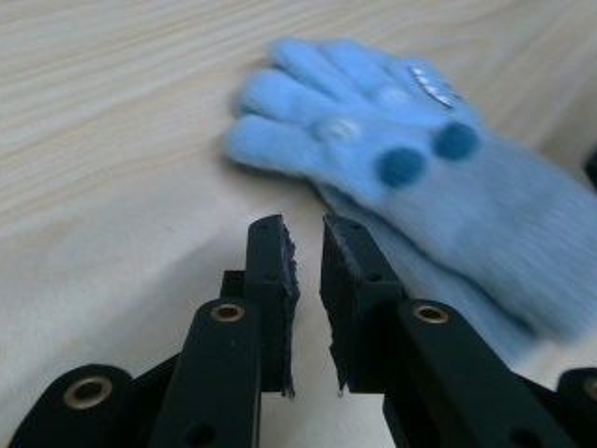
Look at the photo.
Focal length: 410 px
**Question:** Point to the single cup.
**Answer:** I can't spot any single cup.

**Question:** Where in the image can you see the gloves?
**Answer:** 435,178

